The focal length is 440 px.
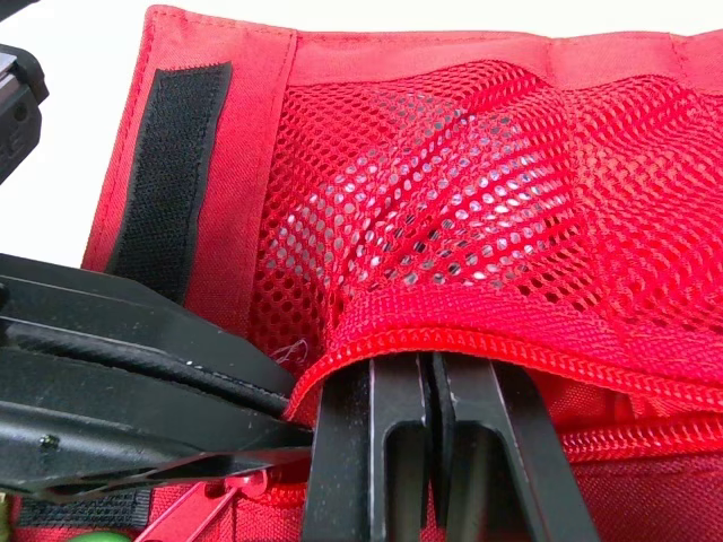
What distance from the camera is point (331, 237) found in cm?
10.4

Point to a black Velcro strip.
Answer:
(171, 171)

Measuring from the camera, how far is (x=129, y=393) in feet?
0.213

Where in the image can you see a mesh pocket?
(453, 203)

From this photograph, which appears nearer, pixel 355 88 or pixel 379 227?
pixel 379 227

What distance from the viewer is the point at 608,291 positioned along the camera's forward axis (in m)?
0.087

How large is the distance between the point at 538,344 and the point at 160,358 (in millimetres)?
58

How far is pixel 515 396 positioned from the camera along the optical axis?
0.062 meters

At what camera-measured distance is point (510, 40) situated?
157mm

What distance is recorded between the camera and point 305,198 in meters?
0.113

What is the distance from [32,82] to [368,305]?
0.304 ft

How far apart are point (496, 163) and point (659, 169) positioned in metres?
0.043

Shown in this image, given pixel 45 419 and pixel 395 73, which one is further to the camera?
pixel 395 73

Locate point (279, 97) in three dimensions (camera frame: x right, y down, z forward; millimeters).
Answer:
(-28, -55, 142)

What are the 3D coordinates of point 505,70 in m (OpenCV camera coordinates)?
(0.043, -0.062, 0.138)

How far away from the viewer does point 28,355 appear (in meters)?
0.065

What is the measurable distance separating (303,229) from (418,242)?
31mm

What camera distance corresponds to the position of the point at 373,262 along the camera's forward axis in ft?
0.314

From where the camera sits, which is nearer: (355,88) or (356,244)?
(356,244)
